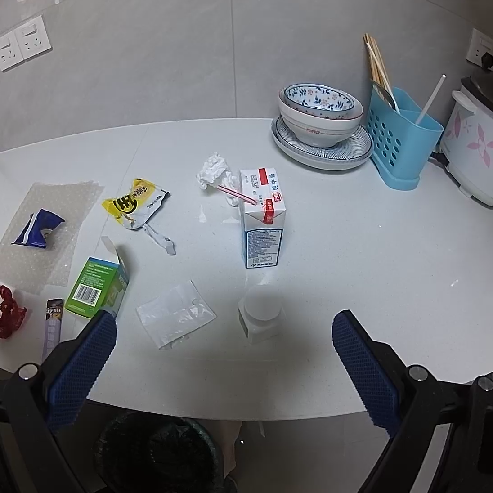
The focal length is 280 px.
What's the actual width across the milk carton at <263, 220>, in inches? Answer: Approximately 1.7 inches.
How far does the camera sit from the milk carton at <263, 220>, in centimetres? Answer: About 27.4 centimetres from the camera.
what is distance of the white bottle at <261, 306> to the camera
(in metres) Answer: 0.248 metres from the camera.
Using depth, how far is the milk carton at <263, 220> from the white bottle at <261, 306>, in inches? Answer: ~3.3 inches
